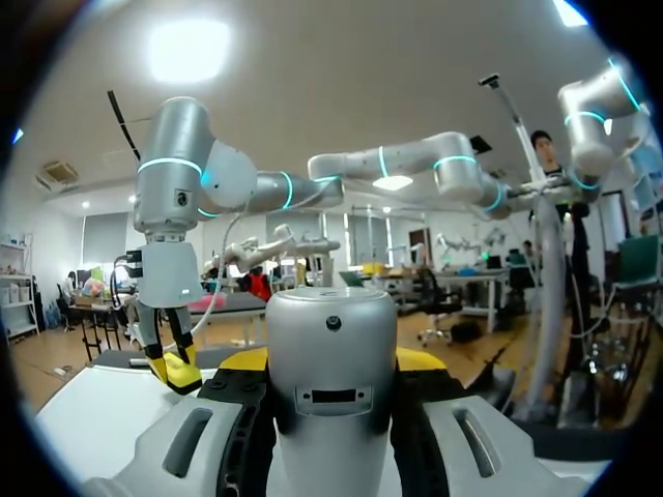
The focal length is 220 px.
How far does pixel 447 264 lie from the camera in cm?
339.3

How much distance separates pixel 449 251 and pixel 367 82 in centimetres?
300.1

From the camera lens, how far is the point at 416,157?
517 mm

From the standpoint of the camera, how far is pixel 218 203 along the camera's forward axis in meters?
0.300

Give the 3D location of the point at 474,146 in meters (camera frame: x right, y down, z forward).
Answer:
(2.121, -1.685, 2.574)

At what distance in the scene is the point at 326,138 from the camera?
2577 mm

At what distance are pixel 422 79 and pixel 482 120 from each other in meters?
1.109

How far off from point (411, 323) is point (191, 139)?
3605 millimetres

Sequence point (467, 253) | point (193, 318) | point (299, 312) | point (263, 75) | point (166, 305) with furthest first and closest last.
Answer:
point (467, 253) > point (263, 75) > point (193, 318) > point (166, 305) > point (299, 312)

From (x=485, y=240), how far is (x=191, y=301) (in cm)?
361.3

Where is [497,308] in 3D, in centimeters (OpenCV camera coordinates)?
(227.7, 73.5, 243.8)

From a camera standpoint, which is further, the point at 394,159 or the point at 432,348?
the point at 432,348

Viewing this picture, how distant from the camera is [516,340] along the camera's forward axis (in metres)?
1.769

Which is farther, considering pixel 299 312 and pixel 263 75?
pixel 263 75

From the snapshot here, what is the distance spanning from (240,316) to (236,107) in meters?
2.042

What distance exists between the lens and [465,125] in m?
2.106

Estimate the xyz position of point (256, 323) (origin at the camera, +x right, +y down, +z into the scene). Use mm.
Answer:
(-514, 433, 1296)

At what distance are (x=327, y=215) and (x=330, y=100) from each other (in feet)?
10.536

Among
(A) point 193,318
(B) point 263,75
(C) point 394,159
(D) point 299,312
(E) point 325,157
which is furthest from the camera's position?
(B) point 263,75

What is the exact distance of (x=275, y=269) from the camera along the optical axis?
14.583ft

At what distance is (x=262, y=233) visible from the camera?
14.488 feet

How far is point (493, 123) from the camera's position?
1903 mm

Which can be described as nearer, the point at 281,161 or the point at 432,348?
the point at 432,348
